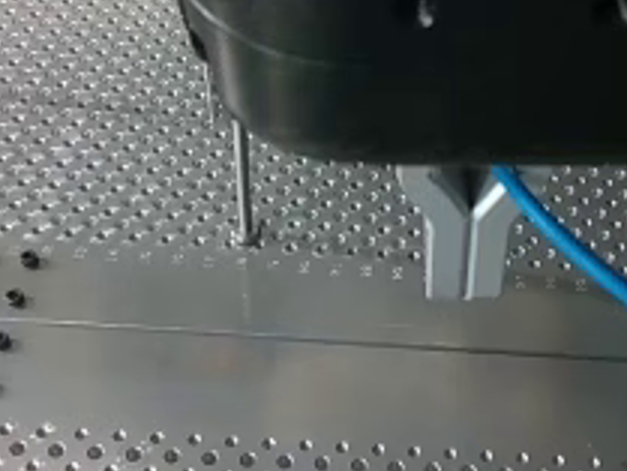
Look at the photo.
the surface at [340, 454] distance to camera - 50.0 centimeters.
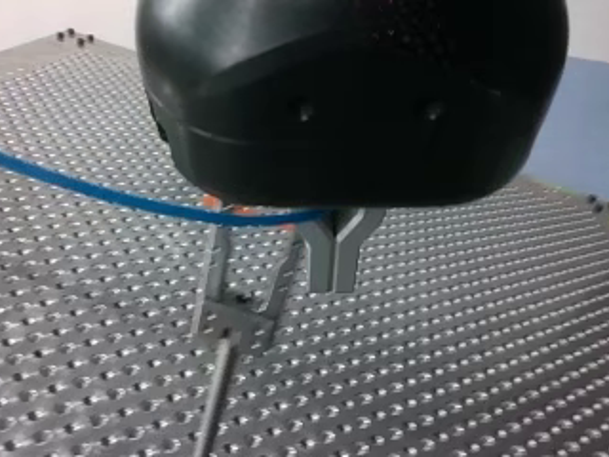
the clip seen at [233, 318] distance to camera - 21.9 centimeters.
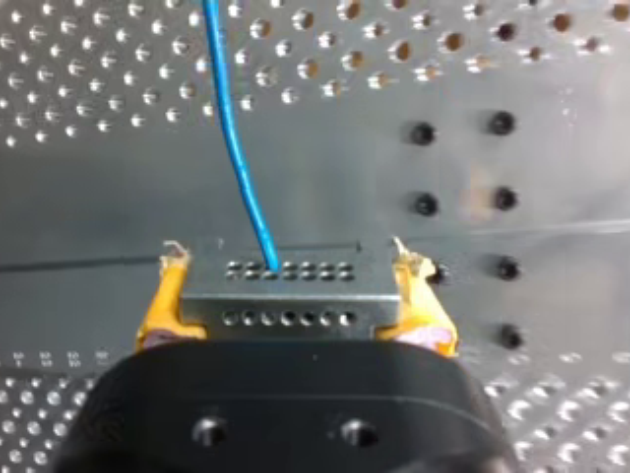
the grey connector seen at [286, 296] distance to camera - 10.9 centimeters.
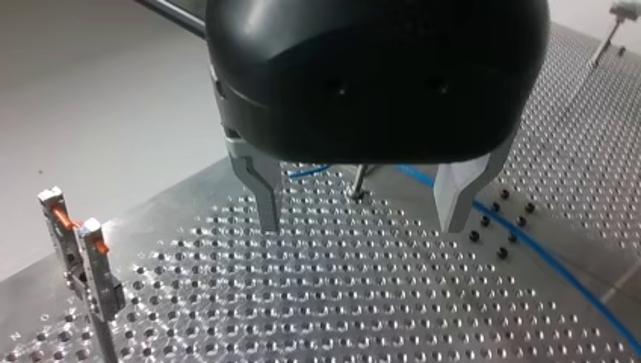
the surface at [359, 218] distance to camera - 45.4 centimeters.
